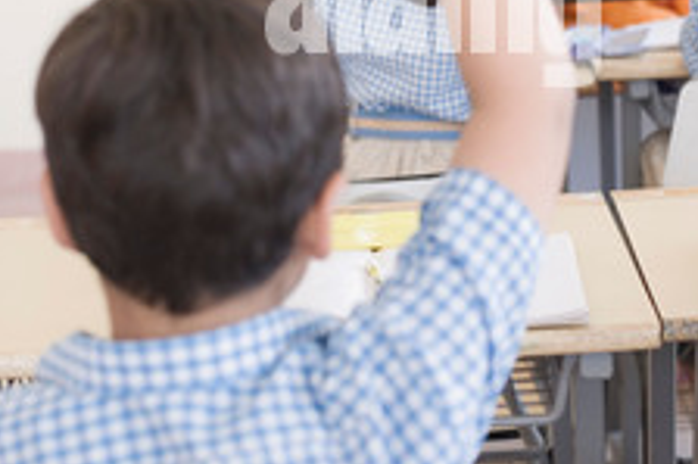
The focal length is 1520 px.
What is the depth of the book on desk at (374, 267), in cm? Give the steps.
Edges: (293, 293), (588, 312)
Real span ≈ 31.1 cm
Span in the image = √((588 − 293)² + (312 − 293)²) = 296 px
Depth = focal length × real span ÷ span in the image = 1520 × 31.1 ÷ 296 = 159.7 cm
